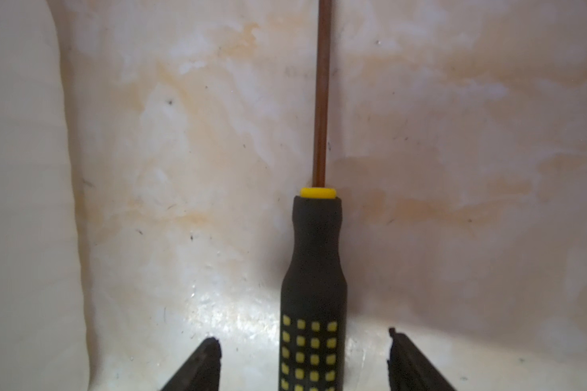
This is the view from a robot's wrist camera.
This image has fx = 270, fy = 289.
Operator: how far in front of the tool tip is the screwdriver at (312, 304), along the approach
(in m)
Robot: 0.007 metres
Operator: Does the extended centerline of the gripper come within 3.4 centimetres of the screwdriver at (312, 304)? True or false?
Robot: True
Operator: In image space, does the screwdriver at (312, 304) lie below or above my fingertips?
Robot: Above
